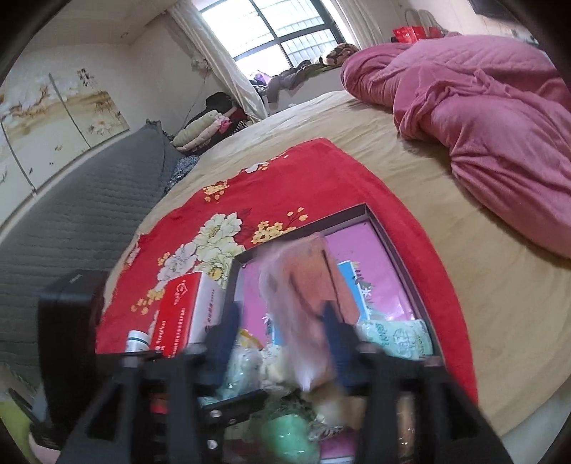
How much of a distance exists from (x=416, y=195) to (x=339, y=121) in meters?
0.590

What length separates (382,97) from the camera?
58.1cm

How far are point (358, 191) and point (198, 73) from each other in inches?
111.96

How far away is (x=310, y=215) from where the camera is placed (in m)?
0.385

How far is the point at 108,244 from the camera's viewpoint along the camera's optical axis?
2.805ft

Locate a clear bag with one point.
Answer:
(307, 282)

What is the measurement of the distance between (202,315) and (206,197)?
1.667ft

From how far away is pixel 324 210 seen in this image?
0.374 meters

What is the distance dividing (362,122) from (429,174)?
43.7 cm

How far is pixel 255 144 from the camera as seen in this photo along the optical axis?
1.012m

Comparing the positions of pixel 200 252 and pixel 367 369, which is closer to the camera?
pixel 367 369

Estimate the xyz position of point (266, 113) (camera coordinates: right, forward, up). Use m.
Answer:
(-0.185, 2.081, 1.504)

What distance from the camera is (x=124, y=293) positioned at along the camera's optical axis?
1.842ft

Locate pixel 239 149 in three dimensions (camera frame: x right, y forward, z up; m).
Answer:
(-0.238, 1.104, 0.555)

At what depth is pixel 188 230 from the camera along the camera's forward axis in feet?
1.973

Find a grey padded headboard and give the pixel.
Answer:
[71, 221]

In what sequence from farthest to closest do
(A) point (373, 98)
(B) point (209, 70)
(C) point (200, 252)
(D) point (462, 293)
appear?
(B) point (209, 70) → (A) point (373, 98) → (C) point (200, 252) → (D) point (462, 293)

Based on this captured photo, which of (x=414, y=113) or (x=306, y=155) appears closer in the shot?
(x=414, y=113)

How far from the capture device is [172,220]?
2.333 feet
